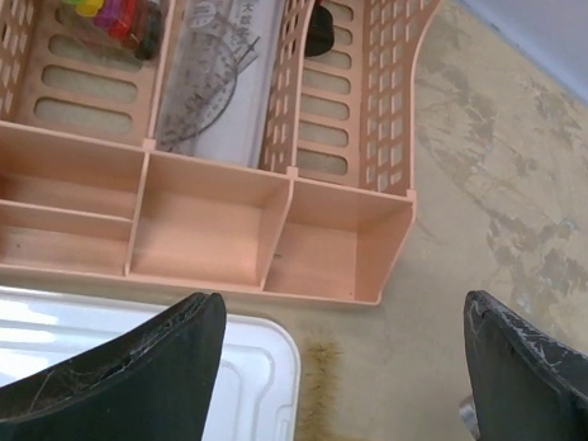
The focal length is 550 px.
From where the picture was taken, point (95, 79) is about 39.1 centimeters away.
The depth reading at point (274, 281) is 39.2 centimeters.
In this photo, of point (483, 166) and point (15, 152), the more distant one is point (483, 166).
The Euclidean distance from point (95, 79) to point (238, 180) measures 13.9 centimeters.
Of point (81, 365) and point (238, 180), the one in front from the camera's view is point (81, 365).
